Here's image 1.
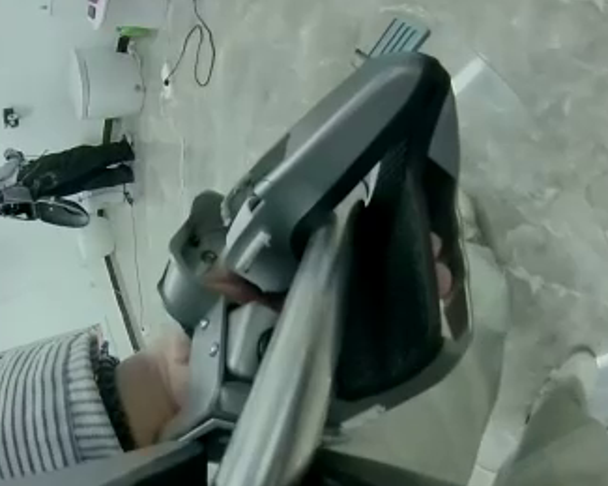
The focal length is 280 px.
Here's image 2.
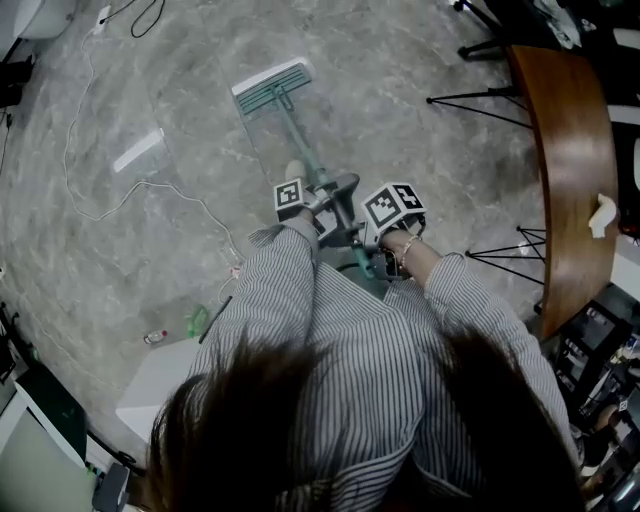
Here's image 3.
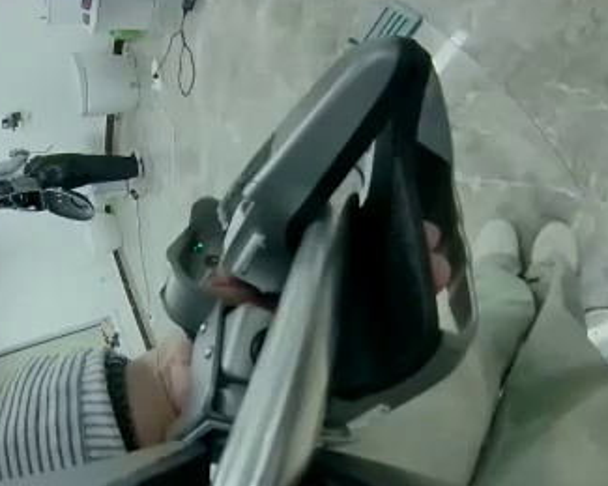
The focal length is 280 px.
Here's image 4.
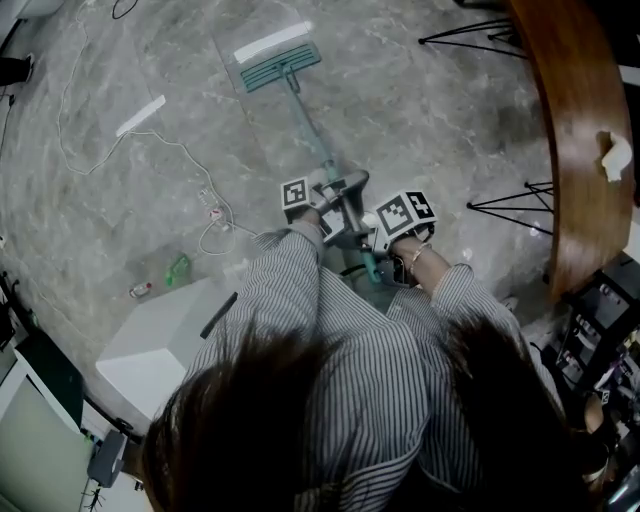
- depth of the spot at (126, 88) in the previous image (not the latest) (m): 1.937
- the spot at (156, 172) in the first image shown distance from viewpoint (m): 1.910
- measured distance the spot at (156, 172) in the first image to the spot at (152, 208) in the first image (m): 0.322
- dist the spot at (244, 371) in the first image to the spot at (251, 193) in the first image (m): 0.066
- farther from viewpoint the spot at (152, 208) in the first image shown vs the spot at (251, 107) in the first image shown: spot at (152, 208) in the first image shown
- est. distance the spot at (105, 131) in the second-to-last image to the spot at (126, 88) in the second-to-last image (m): 1.063
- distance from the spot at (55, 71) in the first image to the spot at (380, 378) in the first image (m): 3.294
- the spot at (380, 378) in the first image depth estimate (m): 0.094
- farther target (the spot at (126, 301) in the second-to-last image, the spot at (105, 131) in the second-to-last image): spot at (126, 301) in the second-to-last image
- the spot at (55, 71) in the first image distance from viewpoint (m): 1.861
